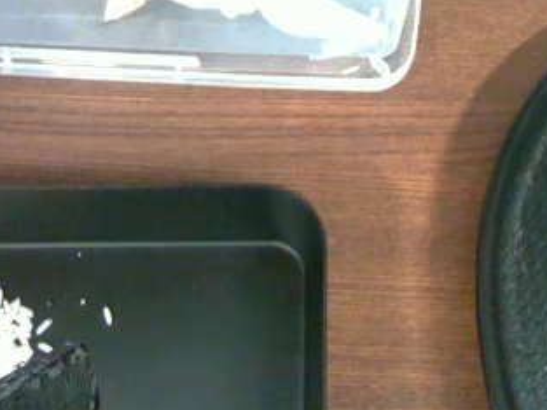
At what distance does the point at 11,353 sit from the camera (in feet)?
0.808

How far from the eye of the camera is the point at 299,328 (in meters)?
0.238

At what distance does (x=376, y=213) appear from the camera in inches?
10.01

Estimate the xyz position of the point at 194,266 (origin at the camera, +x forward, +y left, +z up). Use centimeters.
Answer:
(25.3, 3.2, -2.6)

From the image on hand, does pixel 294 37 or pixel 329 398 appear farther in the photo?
pixel 294 37

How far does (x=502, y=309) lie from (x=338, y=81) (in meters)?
0.132

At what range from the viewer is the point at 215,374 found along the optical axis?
0.771ft

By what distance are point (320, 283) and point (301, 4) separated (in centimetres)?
13.1

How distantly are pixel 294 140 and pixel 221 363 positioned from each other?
4.15 inches

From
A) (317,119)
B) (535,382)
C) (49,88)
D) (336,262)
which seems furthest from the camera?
(49,88)

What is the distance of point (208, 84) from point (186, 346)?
0.416 ft

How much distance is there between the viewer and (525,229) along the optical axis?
0.780ft

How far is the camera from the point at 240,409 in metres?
0.229

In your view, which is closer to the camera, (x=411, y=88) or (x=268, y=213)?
(x=268, y=213)

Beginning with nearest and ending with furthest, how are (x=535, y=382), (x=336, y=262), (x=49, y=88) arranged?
(x=535, y=382) < (x=336, y=262) < (x=49, y=88)

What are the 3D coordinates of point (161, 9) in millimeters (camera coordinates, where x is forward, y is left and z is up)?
(278, 52, 93)

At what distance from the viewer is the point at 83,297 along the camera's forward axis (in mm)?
253

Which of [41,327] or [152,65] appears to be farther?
[152,65]

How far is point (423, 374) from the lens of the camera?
226 mm

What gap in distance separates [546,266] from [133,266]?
0.177m

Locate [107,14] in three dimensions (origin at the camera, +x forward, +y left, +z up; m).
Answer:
(0.283, 0.078, 0.091)

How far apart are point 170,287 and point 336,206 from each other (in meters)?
0.078

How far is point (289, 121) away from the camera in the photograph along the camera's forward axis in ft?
0.912
